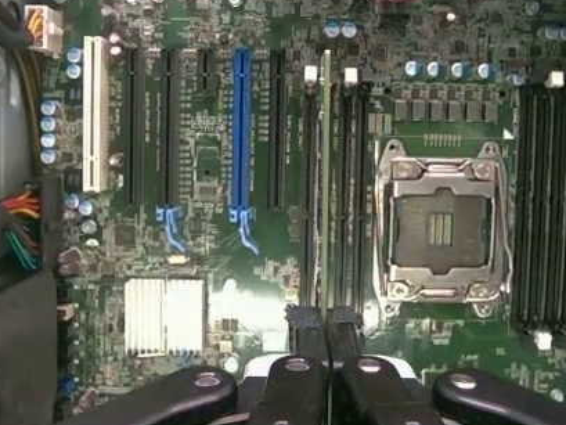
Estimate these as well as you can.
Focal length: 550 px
Prompt: Hey, how wide's the square silver processor at <443, 244>? Use a full sentence.
Response: The breadth of the square silver processor at <443, 244> is about 7.6cm.

Prompt: What's the z-distance of the square silver processor at <443, 244> from the camera? Use a full sentence.
Response: The estimated depth of the square silver processor at <443, 244> from the camera is 31.5cm.

